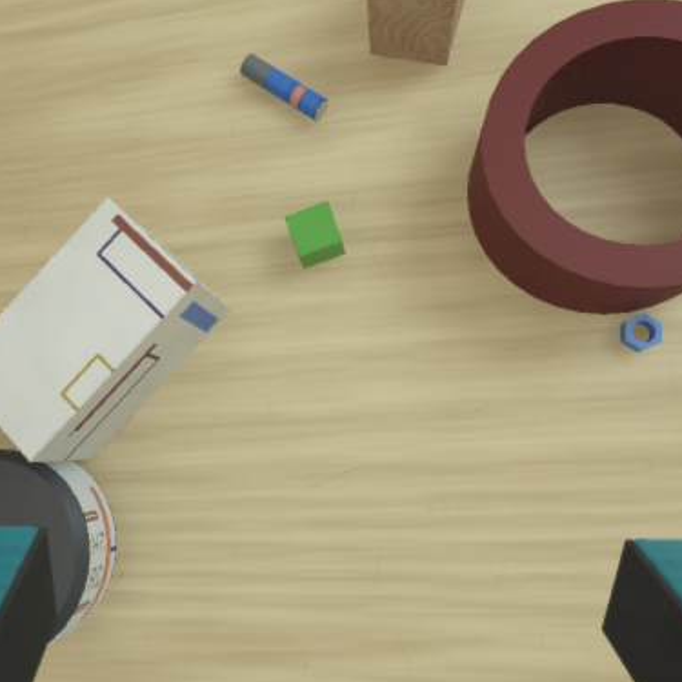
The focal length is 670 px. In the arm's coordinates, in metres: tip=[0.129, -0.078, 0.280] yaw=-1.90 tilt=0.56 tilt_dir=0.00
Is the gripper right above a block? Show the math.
Block: at (315, 235)
Where the gripper would land: (374, 484)
Error right in the picture: about -0.022 m
Error up in the picture: about 0.102 m
Picture right, in the arm's axes = (cos(yaw), sin(yaw)) = (cos(-1.90), sin(-1.90)) = (-0.323, -0.946)
Picture up, in the arm's axes = (-sin(yaw), cos(yaw)) = (0.946, -0.323)
Move = error right * picture right + error up * picture up = -0.022 * (-0.323, -0.946) + 0.102 * (0.946, -0.323) = (0.104, -0.012) m
Target = tip + move = (0.129, -0.078) + (0.104, -0.012) = (0.233, -0.090) m
Length of the move = sqrt(0.104^2 + (-0.012)^2) = 0.105 m
Lined up (within 0.02 m)? 0.105 >= 0.02, so no
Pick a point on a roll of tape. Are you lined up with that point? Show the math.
Roll of tape: at (588, 70)
Where the gripper would land: (374, 484)
Error right in the picture: about 0.083 m
Error up in the picture: about 0.159 m
Picture right, in the arm's axes = (cos(yaw), sin(yaw)) = (cos(-1.90), sin(-1.90)) = (-0.323, -0.946)
Picture up, in the arm's axes = (-sin(yaw), cos(yaw)) = (0.946, -0.323)
Move = error right * picture right + error up * picture up = 0.083 * (-0.323, -0.946) + 0.159 * (0.946, -0.323) = (0.124, -0.130) m
Target = tip + move = (0.129, -0.078) + (0.124, -0.130) = (0.253, -0.208) m
Length of the move = sqrt(0.124^2 + (-0.130)^2) = 0.180 m
Lined up (within 0.02 m)? 0.180 >= 0.02, so no
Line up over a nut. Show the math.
Nut: at (651, 328)
Where the gripper would land: (374, 484)
Error right in the picture: about 0.108 m
Error up in the picture: about 0.063 m
Picture right, in the arm's axes = (cos(yaw), sin(yaw)) = (cos(-1.90), sin(-1.90)) = (-0.323, -0.946)
Picture up, in the arm's axes = (-sin(yaw), cos(yaw)) = (0.946, -0.323)
Move = error right * picture right + error up * picture up = 0.108 * (-0.323, -0.946) + 0.063 * (0.946, -0.323) = (0.025, -0.123) m
Target = tip + move = (0.129, -0.078) + (0.025, -0.123) = (0.154, -0.201) m
Length of the move = sqrt(0.025^2 + (-0.123)^2) = 0.126 m
Lined up to begin with (within 0.02 m)? 0.126 >= 0.02, so no
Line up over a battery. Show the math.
Battery: at (284, 86)
Where the gripper would land: (374, 484)
Error right in the picture: about -0.038 m
Error up in the picture: about 0.175 m
Picture right, in the arm's axes = (cos(yaw), sin(yaw)) = (cos(-1.90), sin(-1.90)) = (-0.323, -0.946)
Picture up, in the arm's axes = (-sin(yaw), cos(yaw)) = (0.946, -0.323)
Move = error right * picture right + error up * picture up = -0.038 * (-0.323, -0.946) + 0.175 * (0.946, -0.323) = (0.178, -0.021) m
Target = tip + move = (0.129, -0.078) + (0.178, -0.021) = (0.307, -0.099) m
Length of the move = sqrt(0.178^2 + (-0.021)^2) = 0.179 m
Lined up to begin with (within 0.02 m)? 0.179 >= 0.02, so no
